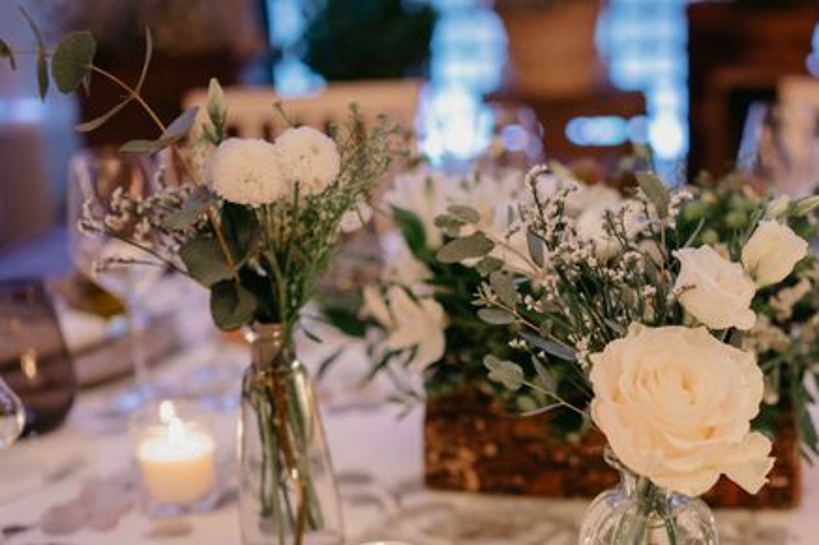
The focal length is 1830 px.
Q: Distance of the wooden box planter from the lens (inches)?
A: 44 inches
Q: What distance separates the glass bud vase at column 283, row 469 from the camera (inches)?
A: 39 inches
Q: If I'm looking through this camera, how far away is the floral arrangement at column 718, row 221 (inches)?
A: 43 inches
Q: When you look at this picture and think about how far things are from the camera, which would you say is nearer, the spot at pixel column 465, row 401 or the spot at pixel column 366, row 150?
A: The spot at pixel column 366, row 150
